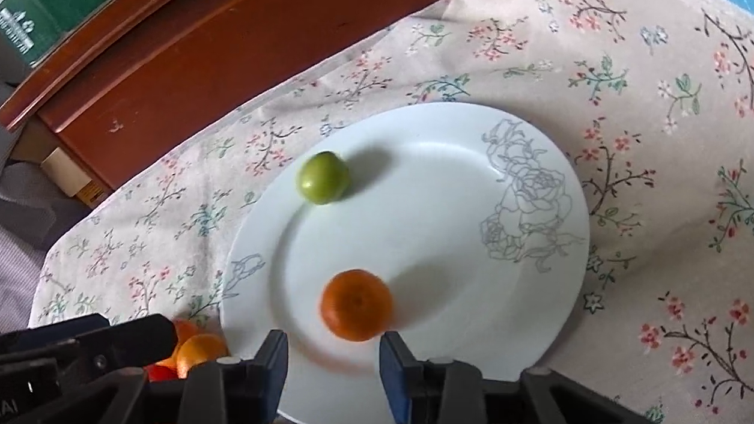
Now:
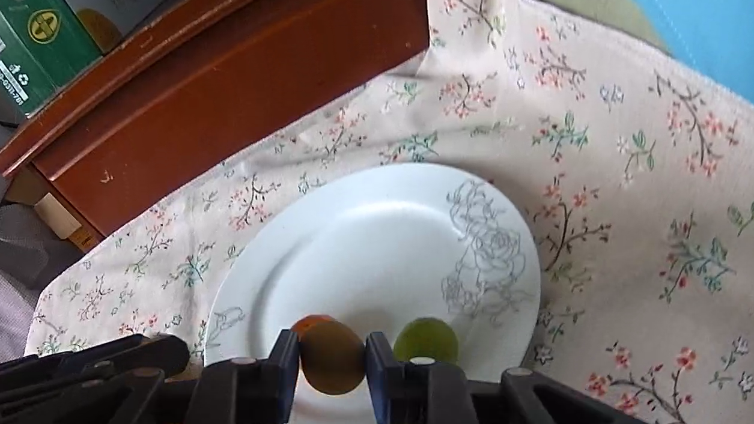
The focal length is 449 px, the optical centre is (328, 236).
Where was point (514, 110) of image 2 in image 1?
[548, 53]
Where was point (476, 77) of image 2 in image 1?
[505, 21]
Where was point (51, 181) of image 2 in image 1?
[58, 133]
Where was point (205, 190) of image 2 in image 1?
[220, 137]
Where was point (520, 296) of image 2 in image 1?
[568, 239]
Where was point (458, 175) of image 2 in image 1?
[494, 114]
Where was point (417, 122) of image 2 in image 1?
[446, 63]
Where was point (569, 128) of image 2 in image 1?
[607, 71]
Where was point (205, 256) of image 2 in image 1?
[220, 204]
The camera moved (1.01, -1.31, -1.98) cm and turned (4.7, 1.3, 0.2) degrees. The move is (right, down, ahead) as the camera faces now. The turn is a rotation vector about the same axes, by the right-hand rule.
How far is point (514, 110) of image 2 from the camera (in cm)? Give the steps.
In image 1: (548, 53)
Lens distortion: too large to triangulate
Depth by eye ≈ 29.9 cm
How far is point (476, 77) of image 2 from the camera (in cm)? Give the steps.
In image 1: (505, 21)
Lens distortion: too large to triangulate
Depth by eye ≈ 34.1 cm
